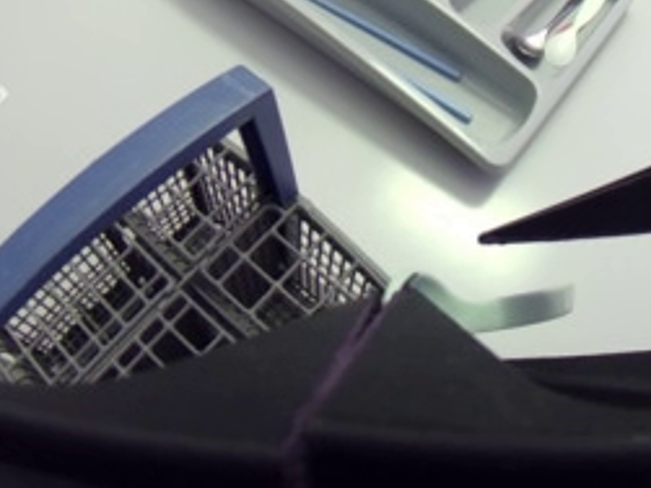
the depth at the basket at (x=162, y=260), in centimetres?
25.6 cm

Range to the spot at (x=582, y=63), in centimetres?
42.0 cm

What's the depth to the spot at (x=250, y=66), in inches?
17.6 in

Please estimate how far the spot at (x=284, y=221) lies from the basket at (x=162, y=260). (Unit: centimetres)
5.8 cm

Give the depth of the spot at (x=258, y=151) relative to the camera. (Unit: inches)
8.7 in

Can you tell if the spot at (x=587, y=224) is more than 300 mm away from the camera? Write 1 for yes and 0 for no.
0

